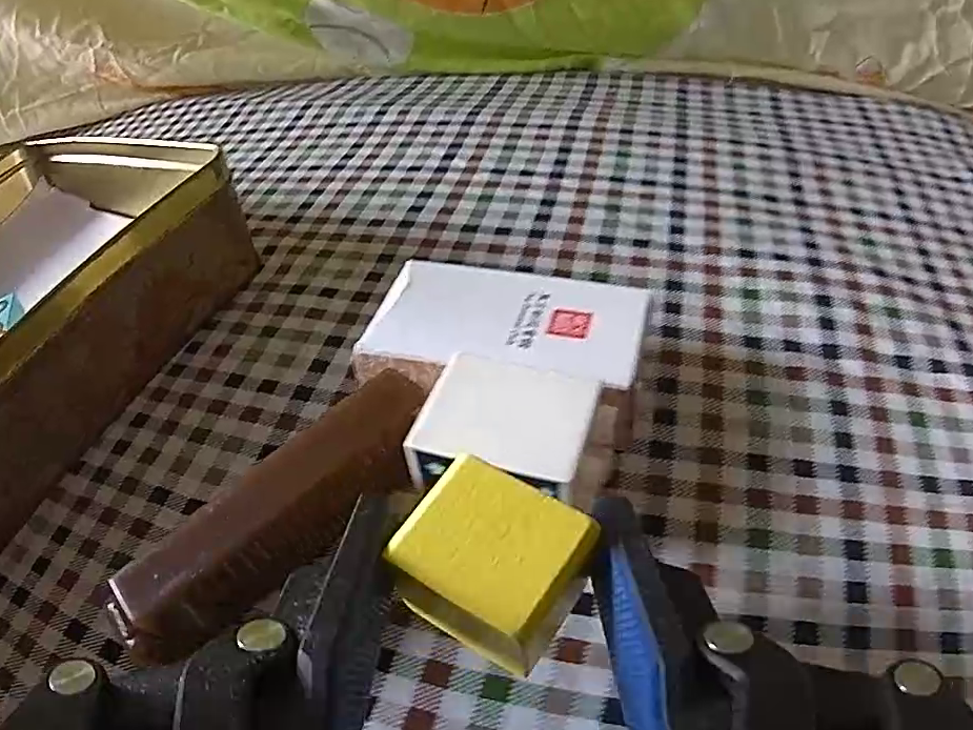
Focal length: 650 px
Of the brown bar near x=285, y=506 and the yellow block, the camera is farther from the brown bar.
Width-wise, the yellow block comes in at 1.2 inches.
